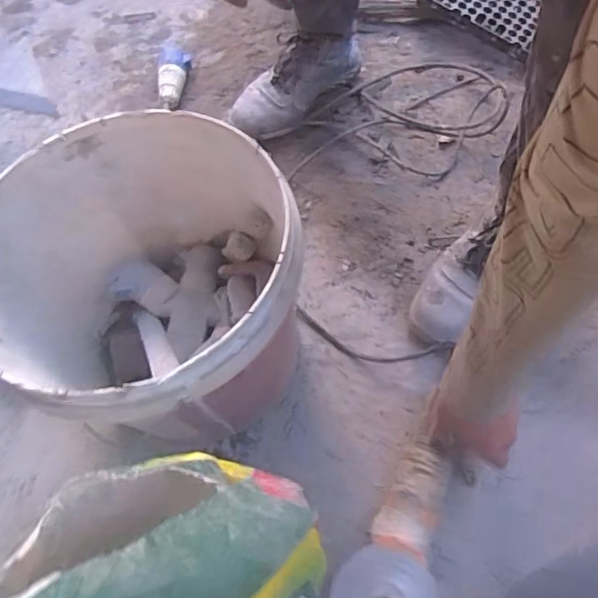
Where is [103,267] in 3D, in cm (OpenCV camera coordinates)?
(-24.3, -5.0, 71.6)

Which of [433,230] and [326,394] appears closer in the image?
[326,394]

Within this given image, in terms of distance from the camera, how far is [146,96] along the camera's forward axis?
1.021 meters

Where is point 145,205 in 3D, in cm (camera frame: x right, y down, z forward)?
(-18.9, -12.8, 69.8)

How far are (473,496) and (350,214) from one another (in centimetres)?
44.0

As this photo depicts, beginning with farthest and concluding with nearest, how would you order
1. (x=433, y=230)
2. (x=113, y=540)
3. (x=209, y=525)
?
1. (x=433, y=230)
2. (x=113, y=540)
3. (x=209, y=525)

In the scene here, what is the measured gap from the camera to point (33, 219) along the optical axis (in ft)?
1.965

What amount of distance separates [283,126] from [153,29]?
1.501 feet

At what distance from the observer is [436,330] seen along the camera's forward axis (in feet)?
2.353

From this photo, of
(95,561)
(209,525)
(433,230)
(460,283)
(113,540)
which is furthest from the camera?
(433,230)

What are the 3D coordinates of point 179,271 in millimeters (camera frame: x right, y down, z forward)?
(-164, -50, 793)

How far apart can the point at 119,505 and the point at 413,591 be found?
0.302m

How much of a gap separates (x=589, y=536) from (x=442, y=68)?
822 millimetres

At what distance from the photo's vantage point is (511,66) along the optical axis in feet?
3.160

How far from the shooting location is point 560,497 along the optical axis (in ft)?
2.174

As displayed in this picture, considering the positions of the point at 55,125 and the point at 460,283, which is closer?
the point at 460,283

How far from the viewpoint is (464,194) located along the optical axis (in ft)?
2.837

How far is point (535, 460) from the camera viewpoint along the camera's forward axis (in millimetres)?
690

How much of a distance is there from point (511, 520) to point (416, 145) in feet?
1.955

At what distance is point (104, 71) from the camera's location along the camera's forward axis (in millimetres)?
1069

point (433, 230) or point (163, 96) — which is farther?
point (163, 96)

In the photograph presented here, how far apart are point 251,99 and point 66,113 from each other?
1.234ft

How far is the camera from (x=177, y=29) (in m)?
1.115
